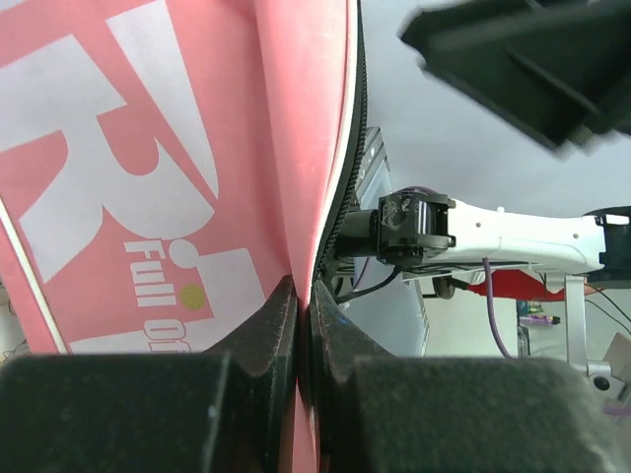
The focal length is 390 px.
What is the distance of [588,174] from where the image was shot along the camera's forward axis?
0.65 meters

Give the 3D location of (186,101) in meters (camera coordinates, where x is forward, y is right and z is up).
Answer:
(0.140, -0.044, 0.051)

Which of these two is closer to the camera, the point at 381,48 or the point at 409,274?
the point at 381,48

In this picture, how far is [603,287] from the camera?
47.6cm

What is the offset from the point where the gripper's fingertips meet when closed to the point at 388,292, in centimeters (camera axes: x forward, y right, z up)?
(58.4, 15.5, -8.1)

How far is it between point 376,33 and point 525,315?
260.0cm

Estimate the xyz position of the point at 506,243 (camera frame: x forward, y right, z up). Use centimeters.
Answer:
(43.6, 22.5, -0.4)

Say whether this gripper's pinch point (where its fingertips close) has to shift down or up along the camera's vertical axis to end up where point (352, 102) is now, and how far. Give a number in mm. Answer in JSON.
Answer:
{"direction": "up", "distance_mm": 60}

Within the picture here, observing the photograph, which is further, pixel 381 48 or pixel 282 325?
pixel 381 48

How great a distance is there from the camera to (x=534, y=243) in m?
0.44

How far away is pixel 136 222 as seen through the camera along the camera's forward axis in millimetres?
155

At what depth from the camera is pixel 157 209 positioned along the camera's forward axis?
15.1 centimetres

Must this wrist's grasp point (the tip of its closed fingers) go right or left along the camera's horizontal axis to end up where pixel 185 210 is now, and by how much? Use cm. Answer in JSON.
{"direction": "left", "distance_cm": 4.5}

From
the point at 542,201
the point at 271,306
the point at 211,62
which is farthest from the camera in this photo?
the point at 542,201

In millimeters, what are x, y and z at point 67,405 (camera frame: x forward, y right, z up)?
(31, -19, -13)

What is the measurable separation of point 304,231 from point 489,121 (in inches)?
25.30

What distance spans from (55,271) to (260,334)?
0.12m

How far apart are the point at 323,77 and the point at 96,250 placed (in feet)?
0.38

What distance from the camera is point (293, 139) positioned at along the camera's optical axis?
0.12 meters

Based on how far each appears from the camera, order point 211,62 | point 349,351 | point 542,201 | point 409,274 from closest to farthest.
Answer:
point 349,351 < point 211,62 < point 542,201 < point 409,274

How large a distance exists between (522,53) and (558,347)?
280.6 centimetres

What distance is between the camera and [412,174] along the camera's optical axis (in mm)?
763

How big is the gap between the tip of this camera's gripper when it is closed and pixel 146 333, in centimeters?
7.1

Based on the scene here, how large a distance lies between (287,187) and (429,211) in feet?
1.13

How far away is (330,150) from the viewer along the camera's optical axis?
118mm

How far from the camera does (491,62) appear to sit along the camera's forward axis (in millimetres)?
169

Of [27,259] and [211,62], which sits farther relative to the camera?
[27,259]
